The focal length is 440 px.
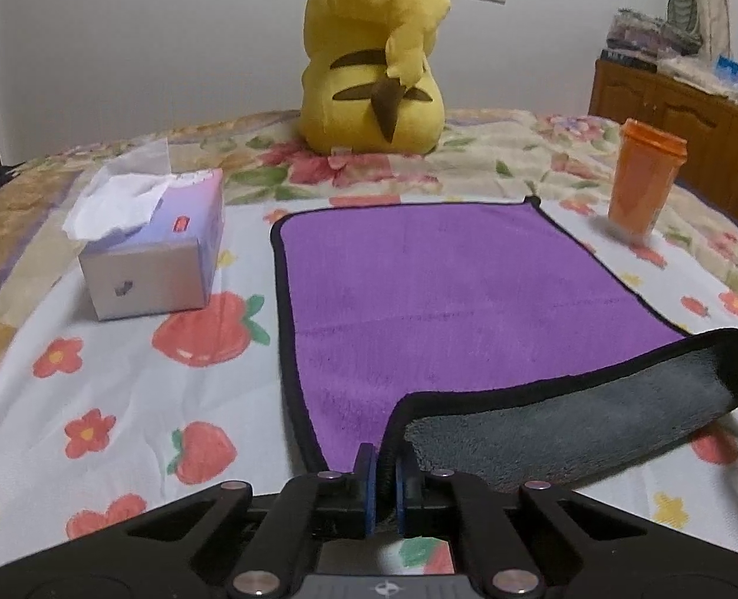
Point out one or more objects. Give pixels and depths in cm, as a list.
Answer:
- yellow plush toy [379, 62]: 58.9 cm

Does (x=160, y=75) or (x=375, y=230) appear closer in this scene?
(x=375, y=230)

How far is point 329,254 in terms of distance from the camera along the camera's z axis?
35.3 cm

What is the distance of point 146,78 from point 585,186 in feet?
4.848

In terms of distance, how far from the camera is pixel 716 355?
0.201m

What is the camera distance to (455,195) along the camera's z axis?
0.542 metres

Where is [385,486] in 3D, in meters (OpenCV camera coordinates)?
(0.004, 0.054, 0.119)

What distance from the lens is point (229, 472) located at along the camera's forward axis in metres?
0.186

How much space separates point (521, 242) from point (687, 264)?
0.223 metres

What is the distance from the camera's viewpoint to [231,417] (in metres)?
0.214

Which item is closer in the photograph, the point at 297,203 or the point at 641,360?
the point at 641,360

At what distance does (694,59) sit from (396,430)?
6.471 ft

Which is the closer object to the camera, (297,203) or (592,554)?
(592,554)

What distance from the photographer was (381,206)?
17.27 inches

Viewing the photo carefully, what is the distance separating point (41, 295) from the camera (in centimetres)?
32.1

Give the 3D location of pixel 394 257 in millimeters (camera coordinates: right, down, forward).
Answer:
(20, -34, 353)

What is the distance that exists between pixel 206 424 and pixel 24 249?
38.5cm

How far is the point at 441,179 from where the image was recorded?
1.924 ft
